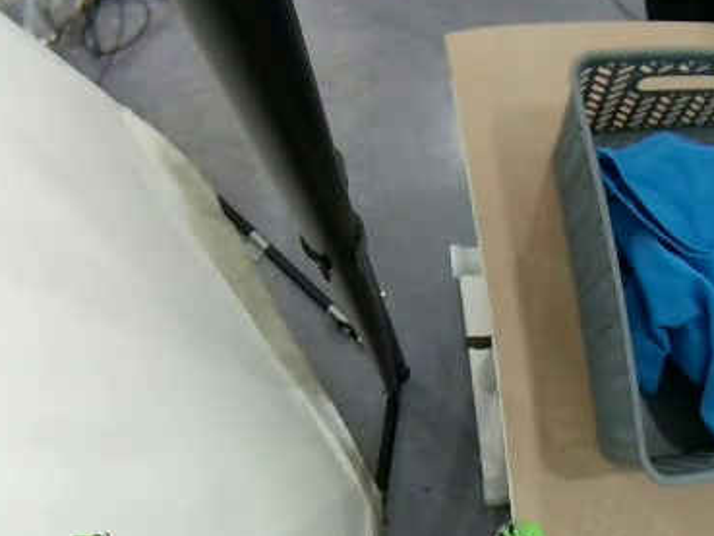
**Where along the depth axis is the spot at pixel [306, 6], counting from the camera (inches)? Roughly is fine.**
Its depth is about 65 inches.

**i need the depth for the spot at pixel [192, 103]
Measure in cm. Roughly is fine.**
It's about 162 centimeters away.

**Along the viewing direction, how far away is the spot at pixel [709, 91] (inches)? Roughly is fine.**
I'd say 20 inches.

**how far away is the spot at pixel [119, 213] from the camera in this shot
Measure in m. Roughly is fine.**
0.98 meters from the camera.

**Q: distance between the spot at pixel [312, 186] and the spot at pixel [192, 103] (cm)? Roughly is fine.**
Straight line: 147 centimeters.

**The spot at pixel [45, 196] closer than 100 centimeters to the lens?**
Yes.

